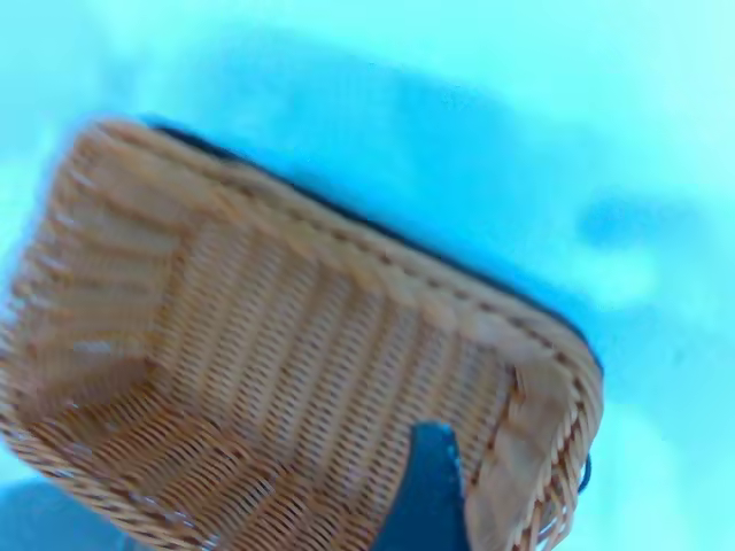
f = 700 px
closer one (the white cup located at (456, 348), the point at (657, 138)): Can't see any white cup
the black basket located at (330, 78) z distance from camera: Can't see any black basket
